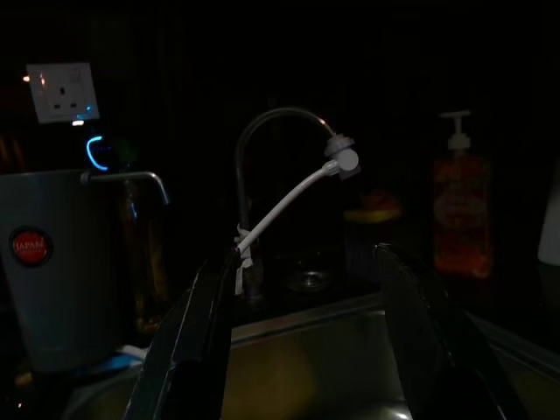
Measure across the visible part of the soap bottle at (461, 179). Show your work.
Real size ≈ 28.3 cm
Opposite edges: (460, 111), (463, 278)
Size in pixels = √((463 − 460)² + (278 − 111)²) = 167 px
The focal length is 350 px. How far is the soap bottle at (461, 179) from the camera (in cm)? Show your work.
Depth = focal length × real size ÷ size in pixels = 350 × 28.3 ÷ 167 = 59.3 cm
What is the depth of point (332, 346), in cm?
55.2
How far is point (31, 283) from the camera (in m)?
0.411
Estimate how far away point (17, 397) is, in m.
0.398
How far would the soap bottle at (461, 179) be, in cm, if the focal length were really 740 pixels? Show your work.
Depth = focal length × real size ÷ size in pixels = 740 × 28.3 ÷ 167 = 125.4 cm
